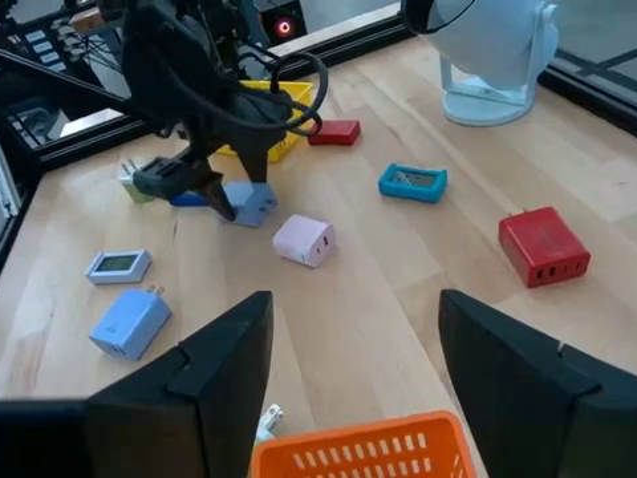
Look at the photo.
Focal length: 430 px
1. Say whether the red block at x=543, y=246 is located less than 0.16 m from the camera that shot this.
No
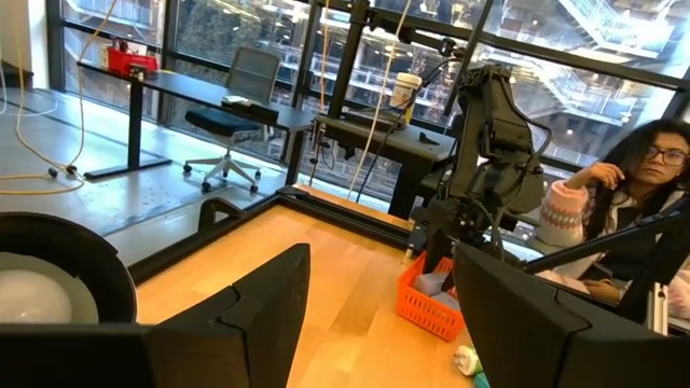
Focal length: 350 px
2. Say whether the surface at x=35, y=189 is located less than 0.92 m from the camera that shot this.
No
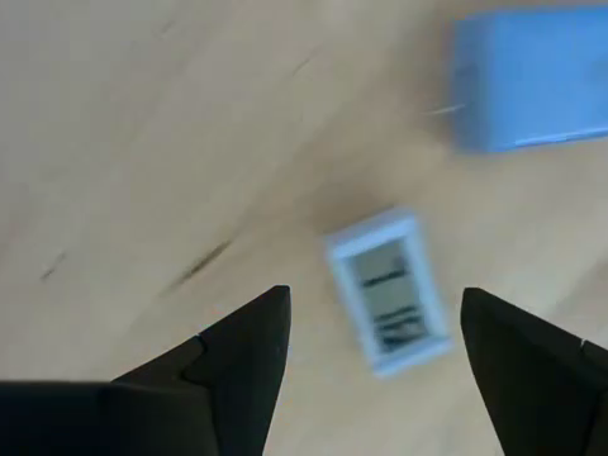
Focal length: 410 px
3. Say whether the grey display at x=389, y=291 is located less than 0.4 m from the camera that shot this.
Yes
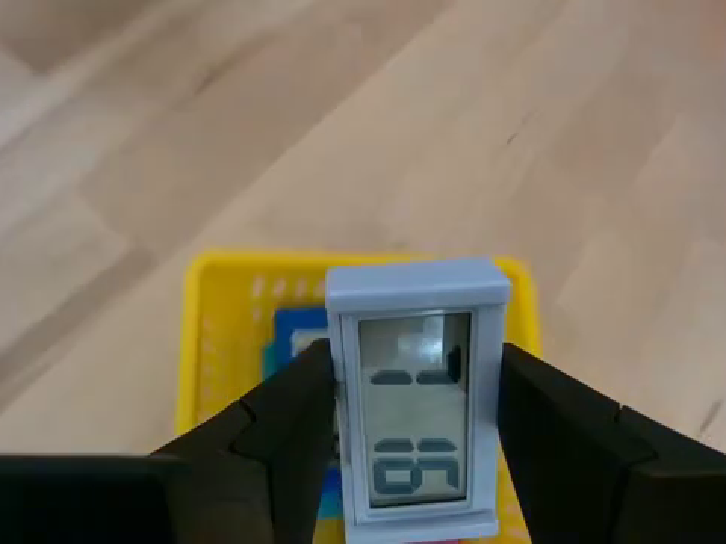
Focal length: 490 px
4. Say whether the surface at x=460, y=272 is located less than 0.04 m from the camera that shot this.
No
